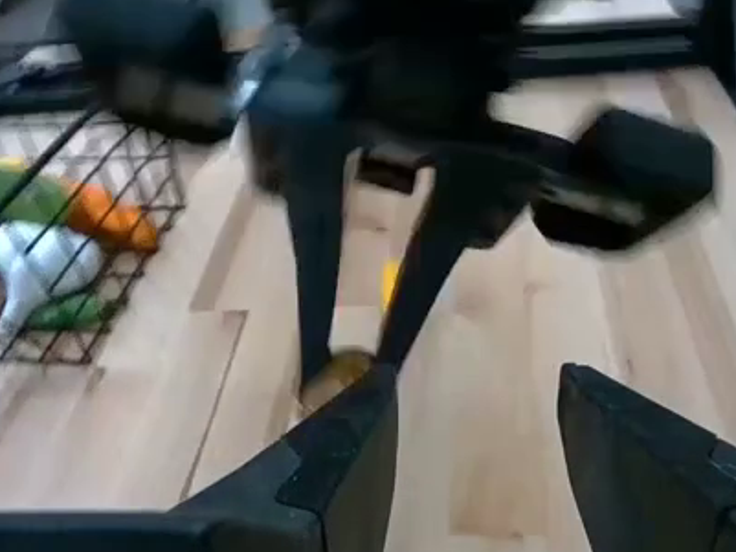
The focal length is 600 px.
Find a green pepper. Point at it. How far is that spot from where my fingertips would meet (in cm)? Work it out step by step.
Where the fingertips would meet: at (480, 388), depth ~ 11.0 cm
Green pepper: at (79, 312), depth ~ 38.0 cm
Forward = object depth - fingertip depth = 38.0 - 11.0 = 27.0 cm
Right of the fingertips ~ -23.3 cm
Down from the fingertips ~ -0.1 cm
Straight-line distance = sqrt(forward**2 + right**2 + down**2) = sqrt(27.0**2 + (-23.3)**2 + (-0.1)**2) = 35.7 cm
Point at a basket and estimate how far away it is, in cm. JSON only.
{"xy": [39, 123], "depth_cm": 58.7}
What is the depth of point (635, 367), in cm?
32.2
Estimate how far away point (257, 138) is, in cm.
16.7
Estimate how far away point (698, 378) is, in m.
0.313
